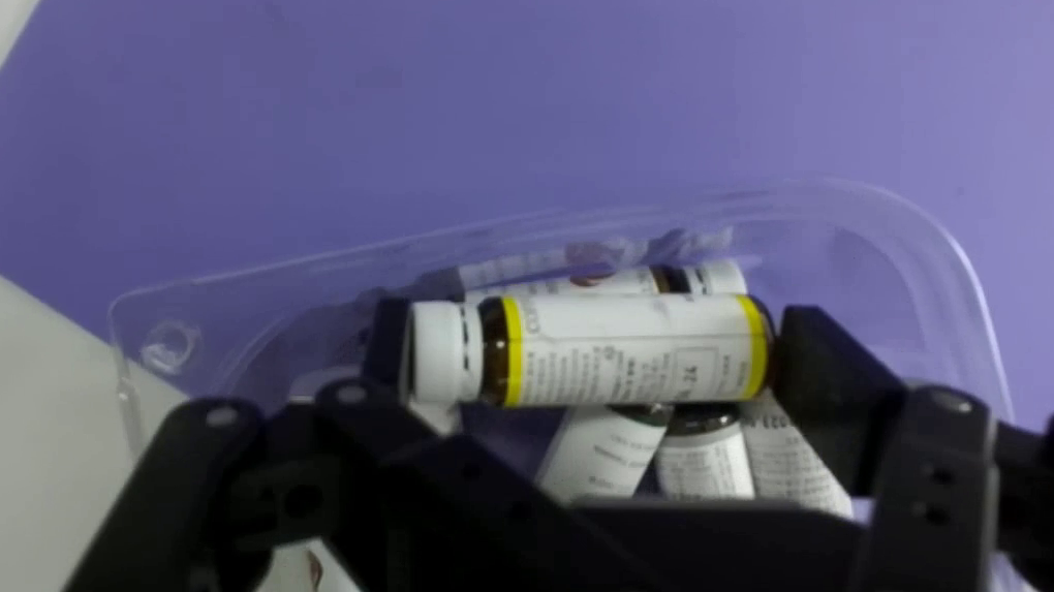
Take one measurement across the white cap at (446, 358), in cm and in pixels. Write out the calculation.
Physical span ≈ 2.2 cm
Edge pixels: (446, 302), (446, 403)
Apparent span = 403 − 302 = 101 px
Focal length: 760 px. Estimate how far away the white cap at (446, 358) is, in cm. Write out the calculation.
Distance from the camera = focal length × physical span / apparent span = 760 × 2.2 / 101 = 16.6 cm
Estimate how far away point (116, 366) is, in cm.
23.4
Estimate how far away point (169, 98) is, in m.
0.232
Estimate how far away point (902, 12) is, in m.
0.220
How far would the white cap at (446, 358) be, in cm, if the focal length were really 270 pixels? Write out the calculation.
Distance from the camera = focal length × physical span / apparent span = 270 × 2.2 / 101 = 5.9 cm
